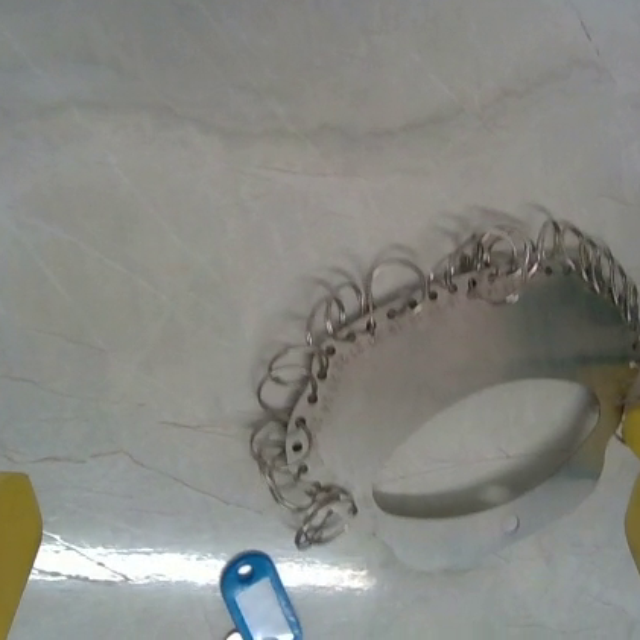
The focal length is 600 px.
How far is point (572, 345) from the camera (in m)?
0.28
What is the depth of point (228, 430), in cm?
21.9
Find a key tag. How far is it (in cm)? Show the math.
Location: (260, 605)
Opposite edges: (230, 612), (285, 590)
Apparent span = √((285 - 230)² + (612 - 590)²) = 59 px
Actual span ≈ 2.2 cm
Distance from the camera = focal length · actual span / apparent span = 600 · 2.2 / 59 = 22.4 cm
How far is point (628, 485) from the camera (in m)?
0.30
